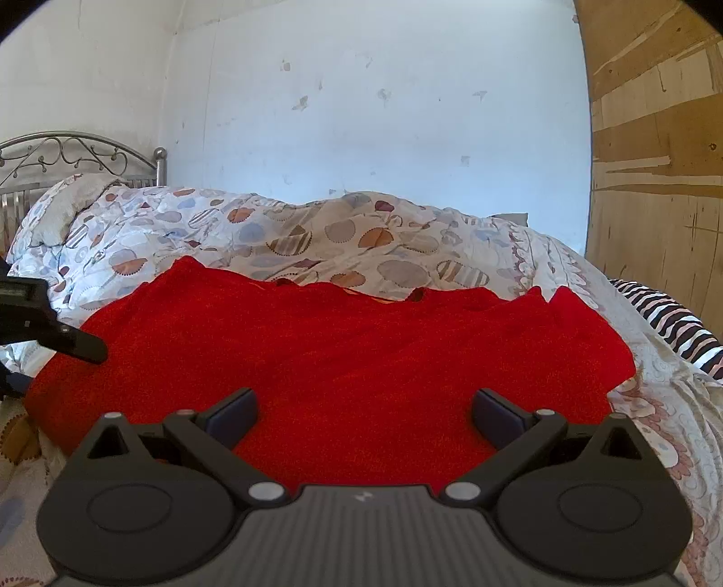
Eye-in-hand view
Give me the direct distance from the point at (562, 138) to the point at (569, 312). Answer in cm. ~143.4 centimetres
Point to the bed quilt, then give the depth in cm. (289, 235), 62.2 centimetres
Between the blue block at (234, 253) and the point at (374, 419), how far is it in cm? blue block not found
